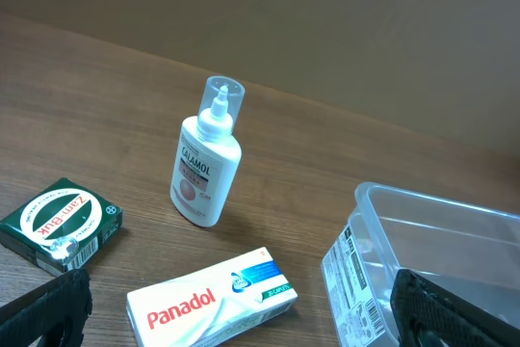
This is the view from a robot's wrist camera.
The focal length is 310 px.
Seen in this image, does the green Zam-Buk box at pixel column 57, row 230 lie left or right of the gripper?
left
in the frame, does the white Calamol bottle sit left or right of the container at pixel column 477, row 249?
left
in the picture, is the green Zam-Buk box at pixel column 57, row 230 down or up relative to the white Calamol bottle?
down
